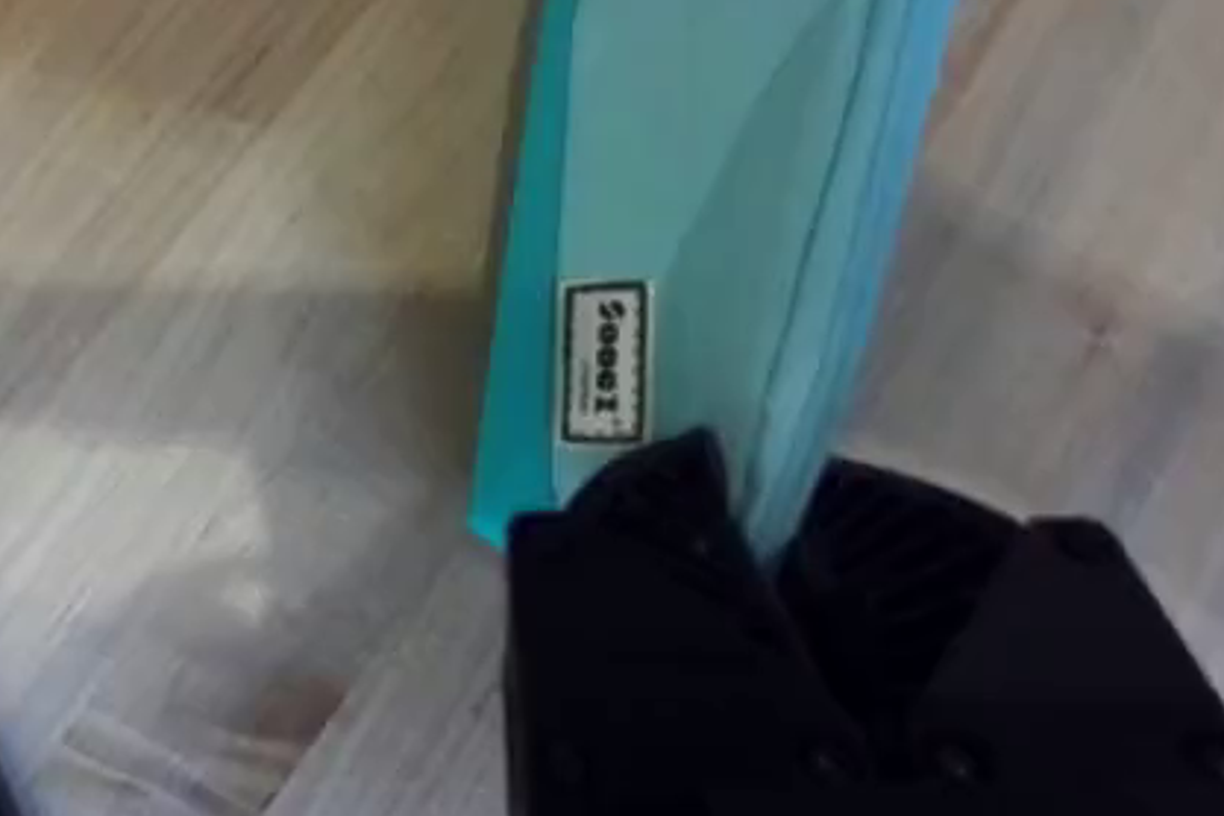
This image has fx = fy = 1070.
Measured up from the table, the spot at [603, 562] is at 12.7 centimetres.
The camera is 24.4 centimetres above the table.
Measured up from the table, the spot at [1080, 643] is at 15.4 centimetres.
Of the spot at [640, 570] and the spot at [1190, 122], the spot at [1190, 122] is lower.
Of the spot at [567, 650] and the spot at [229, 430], the spot at [229, 430] is lower.
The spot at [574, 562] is 12.6 centimetres above the table.
